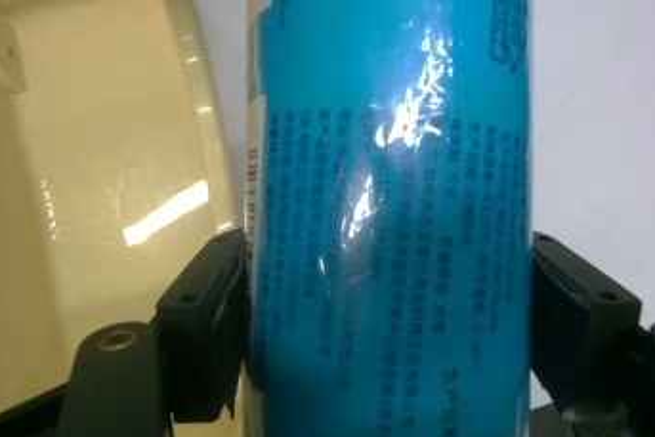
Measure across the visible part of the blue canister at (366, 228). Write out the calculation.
True size ≈ 5.4 cm
Endpoints: (245, 228), (531, 228)
Apparent size = 531 - 245 = 286 px
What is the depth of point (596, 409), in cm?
7.4
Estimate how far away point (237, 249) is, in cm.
9.1
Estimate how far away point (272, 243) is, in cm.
7.2
